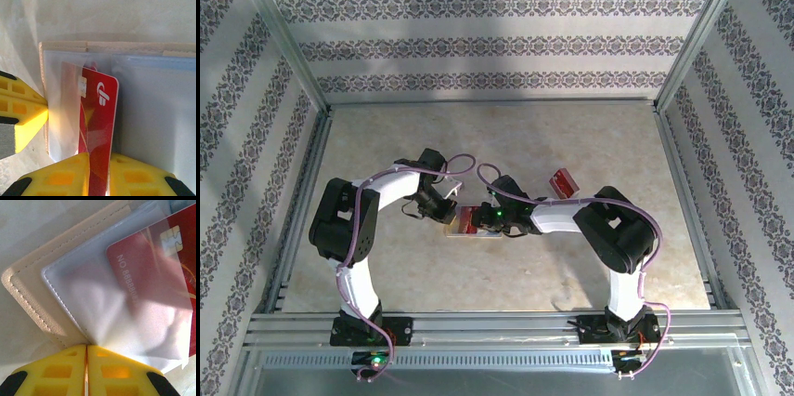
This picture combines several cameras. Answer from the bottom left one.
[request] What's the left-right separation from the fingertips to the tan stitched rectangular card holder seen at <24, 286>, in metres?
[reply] left by 0.026
